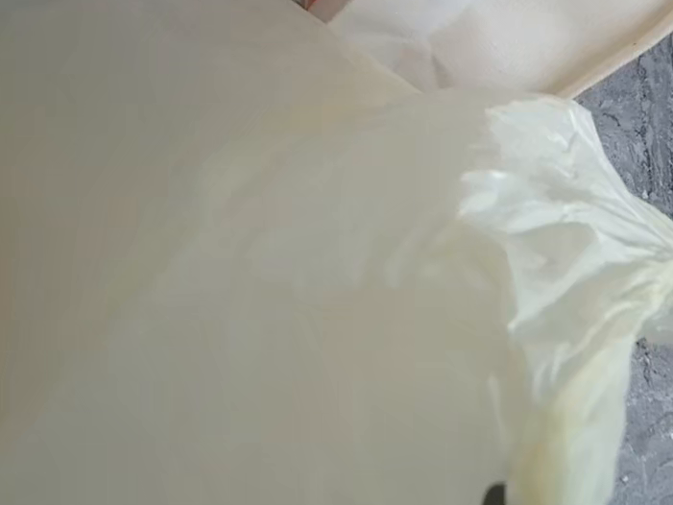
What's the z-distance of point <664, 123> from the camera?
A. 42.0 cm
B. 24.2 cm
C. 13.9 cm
A
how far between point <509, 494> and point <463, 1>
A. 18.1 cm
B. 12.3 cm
A
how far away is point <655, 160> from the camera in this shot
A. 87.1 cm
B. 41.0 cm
B
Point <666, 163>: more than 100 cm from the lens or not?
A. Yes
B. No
B
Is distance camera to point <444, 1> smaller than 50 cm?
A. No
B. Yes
B
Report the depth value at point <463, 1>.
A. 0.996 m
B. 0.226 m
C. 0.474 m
B
